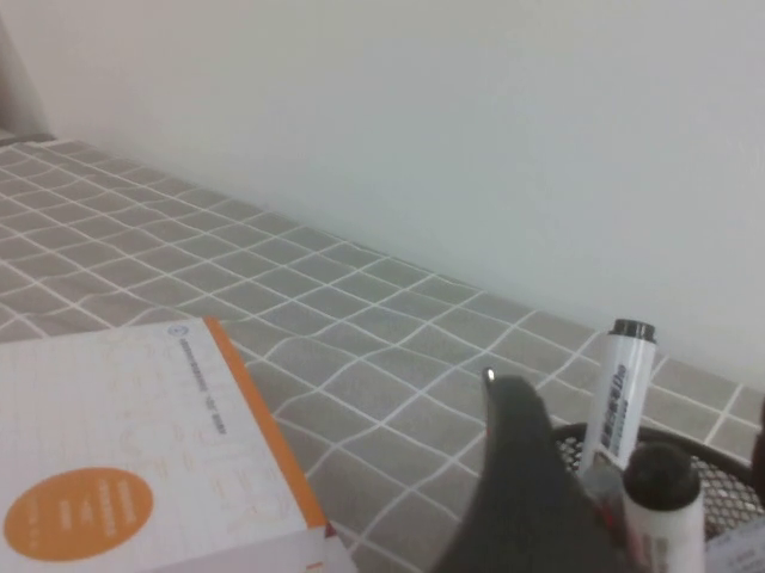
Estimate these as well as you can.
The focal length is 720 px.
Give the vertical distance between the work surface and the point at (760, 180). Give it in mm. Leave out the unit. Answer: 132
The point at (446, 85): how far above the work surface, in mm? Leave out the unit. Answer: 152
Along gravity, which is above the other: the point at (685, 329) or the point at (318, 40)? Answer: point at (318, 40)
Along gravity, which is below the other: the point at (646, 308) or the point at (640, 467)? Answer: point at (646, 308)
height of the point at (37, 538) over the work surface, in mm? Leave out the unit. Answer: 38
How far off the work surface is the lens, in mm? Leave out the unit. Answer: 244
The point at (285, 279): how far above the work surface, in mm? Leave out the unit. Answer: 0
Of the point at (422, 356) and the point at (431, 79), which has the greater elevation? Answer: point at (431, 79)
